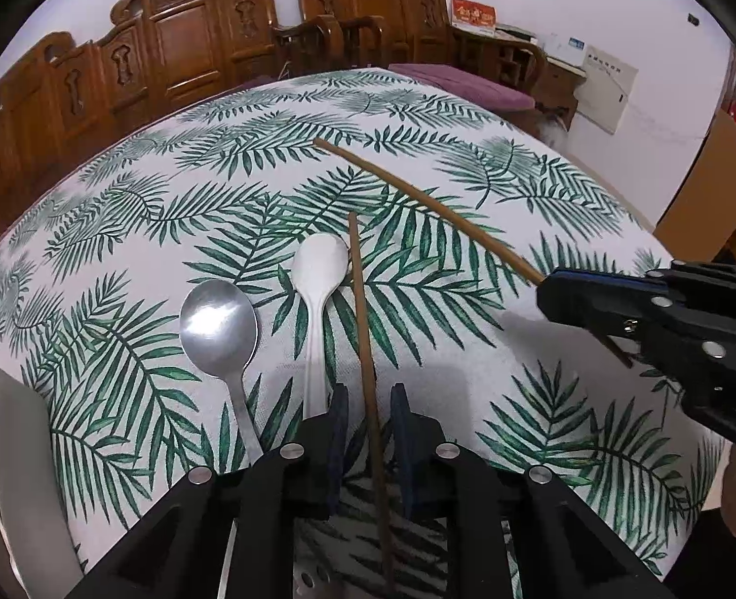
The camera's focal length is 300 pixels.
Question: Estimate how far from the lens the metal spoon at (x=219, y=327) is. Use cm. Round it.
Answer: That's 13 cm.

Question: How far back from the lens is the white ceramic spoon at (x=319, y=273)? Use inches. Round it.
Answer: Close to 6 in.

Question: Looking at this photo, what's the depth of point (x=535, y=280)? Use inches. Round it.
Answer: The depth is 4 in.

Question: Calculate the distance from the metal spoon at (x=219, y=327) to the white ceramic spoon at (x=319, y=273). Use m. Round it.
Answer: Close to 0.06 m.

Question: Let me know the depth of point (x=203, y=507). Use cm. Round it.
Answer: It's roughly 5 cm from the lens.

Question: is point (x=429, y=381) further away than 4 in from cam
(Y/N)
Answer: Y.

